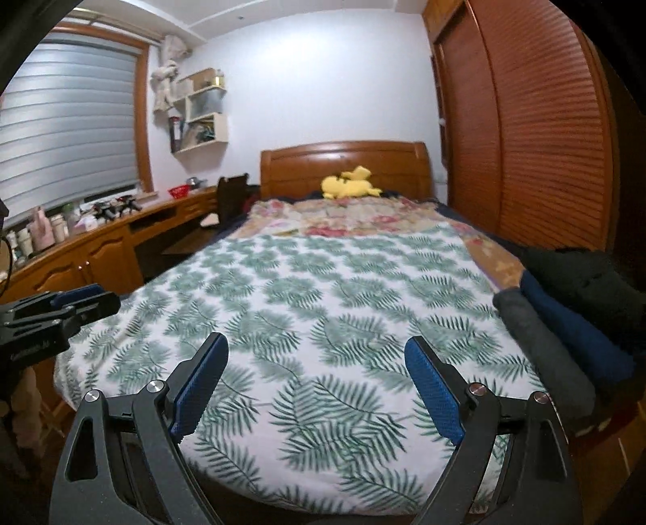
Of the point at column 451, row 193 and the point at column 381, row 341, the more remote from the camera is the point at column 451, row 193.
A straight line from the point at column 230, row 282 to the point at column 451, row 193 would be 1.657 m long.
The distance from the camera to the point at column 153, row 237 comes out to 1.457 m.
